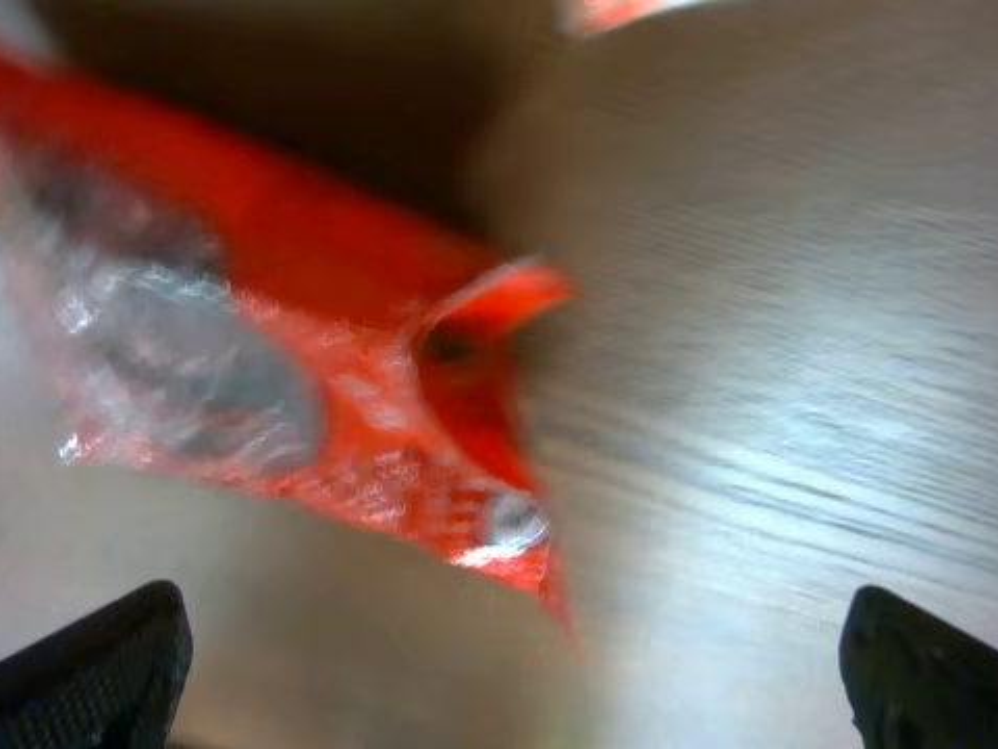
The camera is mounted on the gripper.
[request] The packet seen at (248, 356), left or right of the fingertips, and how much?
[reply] Approximately 1.9 inches to the left.
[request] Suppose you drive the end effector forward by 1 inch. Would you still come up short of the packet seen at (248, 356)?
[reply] yes
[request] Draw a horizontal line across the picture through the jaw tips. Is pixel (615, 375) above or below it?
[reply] In the picture, pixel (615, 375) is above the jaw tips.
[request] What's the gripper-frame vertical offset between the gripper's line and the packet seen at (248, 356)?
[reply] Shift 0.9 inches up to line up.
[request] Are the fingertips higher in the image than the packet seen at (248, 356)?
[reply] No.
